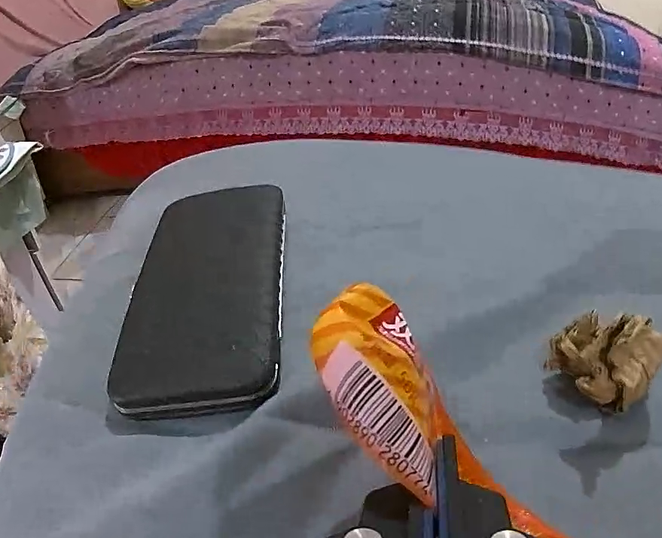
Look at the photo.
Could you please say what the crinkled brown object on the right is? A crumpled ball, apparently of brown paper
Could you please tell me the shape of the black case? Rectangular with rounded corners
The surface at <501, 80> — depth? 943 millimeters
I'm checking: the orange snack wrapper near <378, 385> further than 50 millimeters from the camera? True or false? true
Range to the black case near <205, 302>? 217 millimeters
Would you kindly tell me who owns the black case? I'm sorry, but the photo doesn't show who owns the black case.
